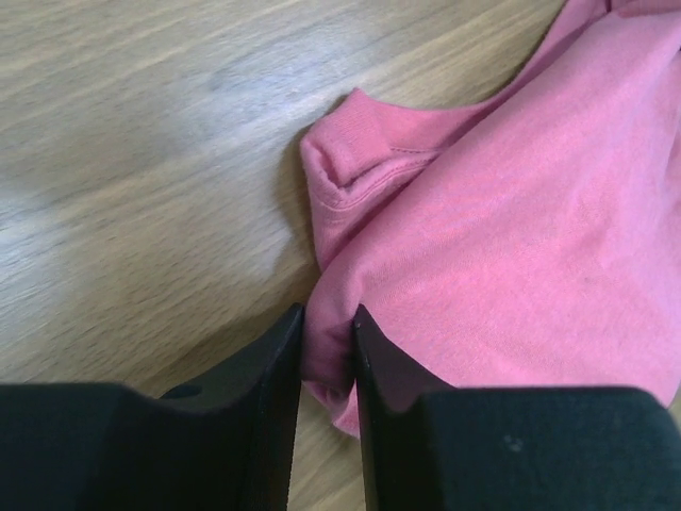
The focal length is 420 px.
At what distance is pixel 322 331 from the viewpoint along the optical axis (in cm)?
13.8

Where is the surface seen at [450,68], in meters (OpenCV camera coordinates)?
(0.046, -0.082, 0.176)

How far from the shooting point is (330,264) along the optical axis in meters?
0.149

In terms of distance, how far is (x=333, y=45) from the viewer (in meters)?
0.148

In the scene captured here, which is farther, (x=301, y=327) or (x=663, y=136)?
(x=663, y=136)

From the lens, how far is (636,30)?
7.33 inches

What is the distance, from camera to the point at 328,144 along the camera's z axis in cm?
14.4

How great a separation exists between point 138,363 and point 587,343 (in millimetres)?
210

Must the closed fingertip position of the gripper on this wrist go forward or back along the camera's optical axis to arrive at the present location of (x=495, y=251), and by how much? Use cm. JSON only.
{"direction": "forward", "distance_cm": 2.9}

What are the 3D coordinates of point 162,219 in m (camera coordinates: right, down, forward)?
(-0.056, -0.013, 0.127)

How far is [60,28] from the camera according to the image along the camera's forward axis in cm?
10.9

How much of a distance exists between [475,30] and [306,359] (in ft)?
0.514

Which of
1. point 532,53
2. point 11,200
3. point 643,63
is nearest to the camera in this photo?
point 11,200

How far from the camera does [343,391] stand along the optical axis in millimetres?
141

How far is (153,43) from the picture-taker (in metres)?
0.120

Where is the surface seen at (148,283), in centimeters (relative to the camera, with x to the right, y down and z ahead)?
(-6.0, 0.7, 12.7)

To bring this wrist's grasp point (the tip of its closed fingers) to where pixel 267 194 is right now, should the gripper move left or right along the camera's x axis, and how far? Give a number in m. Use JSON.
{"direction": "left", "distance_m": 0.020}

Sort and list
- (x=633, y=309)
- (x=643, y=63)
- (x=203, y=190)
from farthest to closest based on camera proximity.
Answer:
(x=633, y=309), (x=643, y=63), (x=203, y=190)

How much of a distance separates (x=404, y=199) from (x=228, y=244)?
0.215ft

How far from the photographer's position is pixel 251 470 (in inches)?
2.91

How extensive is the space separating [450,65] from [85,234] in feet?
0.501

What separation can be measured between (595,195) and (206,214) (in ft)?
0.588

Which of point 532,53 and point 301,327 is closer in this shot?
point 301,327

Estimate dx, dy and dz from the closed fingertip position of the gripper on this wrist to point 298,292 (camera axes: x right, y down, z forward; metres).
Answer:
(-0.011, -0.005, 0.003)

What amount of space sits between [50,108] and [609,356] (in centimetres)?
26.4

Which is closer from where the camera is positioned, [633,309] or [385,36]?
[385,36]

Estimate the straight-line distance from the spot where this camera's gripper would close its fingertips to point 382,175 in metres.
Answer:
0.052
